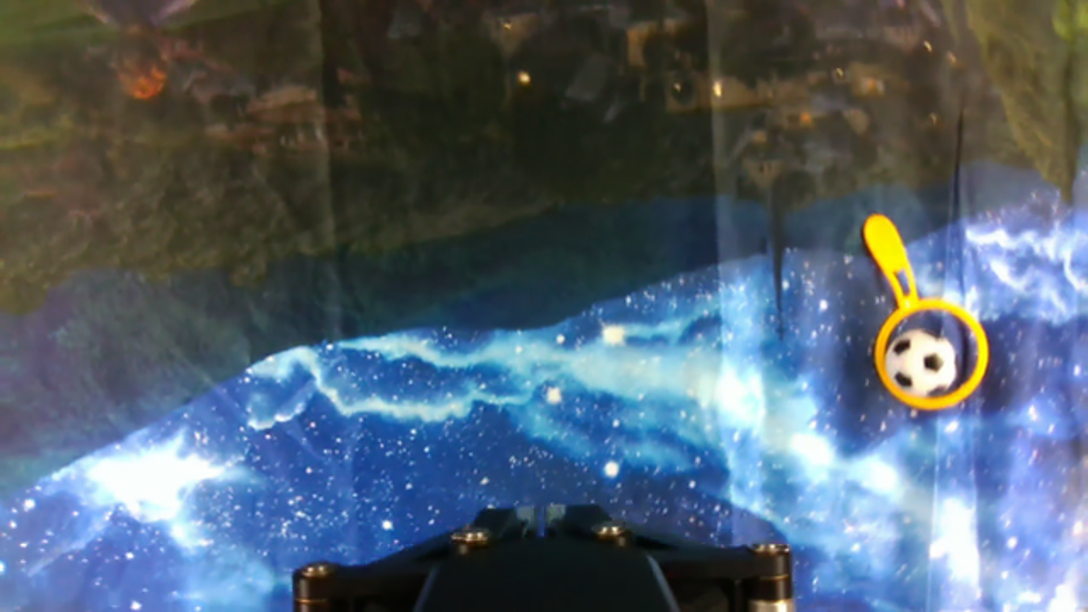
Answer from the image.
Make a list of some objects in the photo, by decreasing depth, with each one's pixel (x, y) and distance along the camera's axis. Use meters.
1. yellow magnifying glass: [883, 240]; 0.430 m
2. small soccer ball: [920, 362]; 0.411 m

